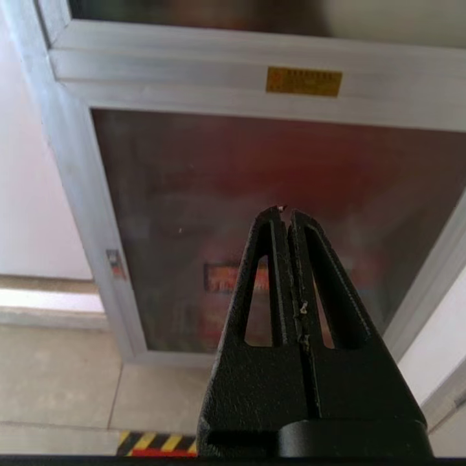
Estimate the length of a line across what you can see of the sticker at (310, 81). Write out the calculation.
Actual size ≈ 9.1 cm
Endpoints: (267, 79), (340, 84)
Size in pixels = sqrt((340 - 267)^2 + (84 - 79)^2) = 73 px
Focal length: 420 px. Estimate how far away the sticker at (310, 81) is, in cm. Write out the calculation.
Distance = focal length * actual size / size in pixels = 420 * 9.1 / 73 = 52.4 cm
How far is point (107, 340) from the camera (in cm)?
125.6
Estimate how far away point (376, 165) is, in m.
0.611
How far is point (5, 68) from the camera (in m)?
0.736
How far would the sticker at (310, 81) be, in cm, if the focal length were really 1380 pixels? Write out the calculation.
Distance = focal length * actual size / size in pixels = 1380 * 9.1 / 73 = 172.0 cm
